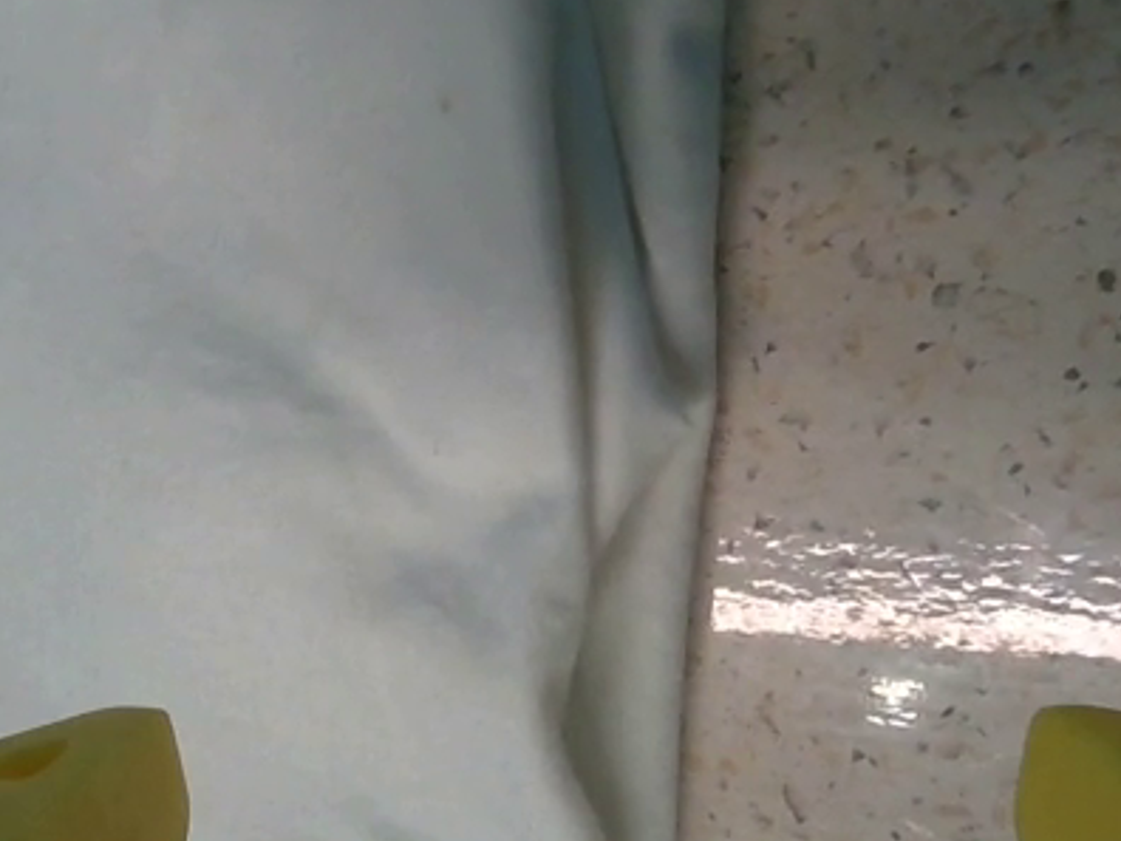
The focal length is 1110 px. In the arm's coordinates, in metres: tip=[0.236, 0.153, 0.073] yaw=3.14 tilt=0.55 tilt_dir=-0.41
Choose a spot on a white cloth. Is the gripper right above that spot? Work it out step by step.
White cloth: at (196, 55)
Spot straight below the gripper: (831, 504)
Offset right in the picture ~ -0.096 m
Offset up in the picture ~ 0.060 m
Picture right, in the arm's axes = (cos(yaw), sin(yaw)) = (cos(3.14), sin(3.14)) = (-1.000, 0.002)
Picture up, in the arm's axes = (-sin(yaw), cos(yaw)) = (-0.002, -1.000)
Move = offset right * picture right + offset up * picture up = -0.096 * (-1.000, 0.002) + 0.060 * (-0.002, -1.000) = (0.096, -0.060) m
Goal = tip + move = (0.236, 0.153) + (0.096, -0.060) = (0.332, 0.093) m
Length of the move = sqrt(0.096**2 + (-0.060)**2) = 0.113 m
Lined up (within 0.02 m)? 0.113 >= 0.02, so no
